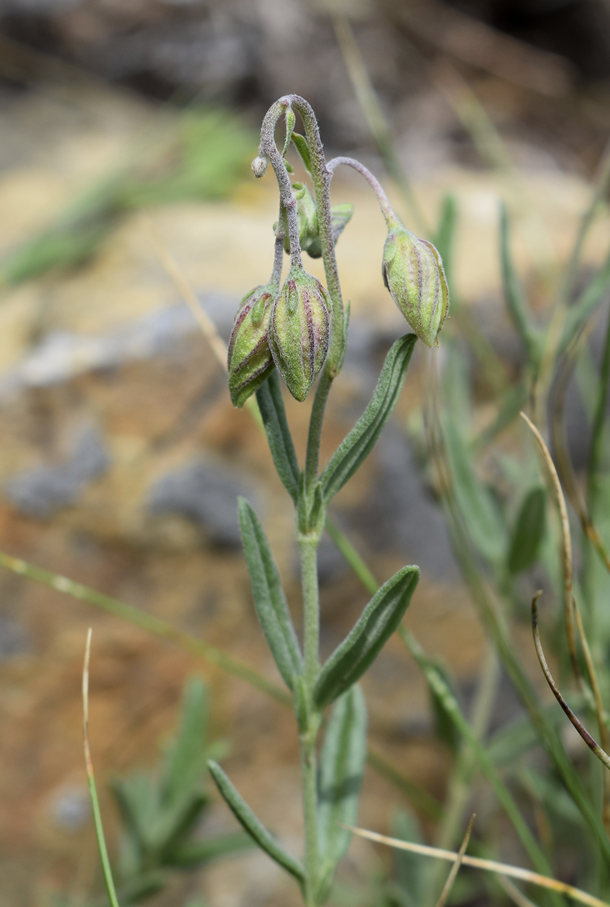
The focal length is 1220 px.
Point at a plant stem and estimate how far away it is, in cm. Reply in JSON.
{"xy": [313, 713], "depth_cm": 8.5}
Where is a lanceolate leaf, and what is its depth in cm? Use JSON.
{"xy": [342, 775], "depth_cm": 9.4}
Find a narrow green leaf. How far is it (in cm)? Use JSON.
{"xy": [476, 750], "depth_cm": 9.5}
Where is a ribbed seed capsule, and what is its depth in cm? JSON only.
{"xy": [300, 330], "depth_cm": 7.5}
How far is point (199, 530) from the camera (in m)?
0.127
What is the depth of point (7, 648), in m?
0.124
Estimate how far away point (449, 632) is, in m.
0.139
